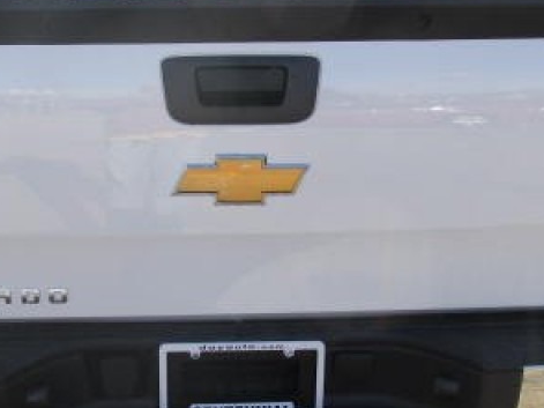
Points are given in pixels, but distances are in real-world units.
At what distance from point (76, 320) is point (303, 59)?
2.66 ft

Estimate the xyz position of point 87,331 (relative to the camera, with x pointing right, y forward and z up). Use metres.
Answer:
(-0.44, 2.21, -0.30)

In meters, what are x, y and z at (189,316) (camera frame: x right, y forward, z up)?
(-0.20, 2.26, -0.27)

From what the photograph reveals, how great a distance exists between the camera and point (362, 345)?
2266 mm

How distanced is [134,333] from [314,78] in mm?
726

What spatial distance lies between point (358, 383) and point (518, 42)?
89 cm

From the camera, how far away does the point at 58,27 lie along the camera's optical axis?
6.89ft

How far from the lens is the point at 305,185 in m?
2.19

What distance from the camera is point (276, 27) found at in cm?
217

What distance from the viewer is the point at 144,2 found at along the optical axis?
83.7 inches

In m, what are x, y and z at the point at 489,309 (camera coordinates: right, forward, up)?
(0.52, 2.35, -0.26)

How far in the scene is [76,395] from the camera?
223 cm

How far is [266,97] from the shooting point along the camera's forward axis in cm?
217

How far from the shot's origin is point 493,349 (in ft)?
7.41

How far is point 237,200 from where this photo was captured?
7.16ft

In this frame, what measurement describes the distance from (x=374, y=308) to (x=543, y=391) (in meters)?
0.43

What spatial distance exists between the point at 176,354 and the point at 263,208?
399 mm

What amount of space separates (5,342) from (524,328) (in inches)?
48.8
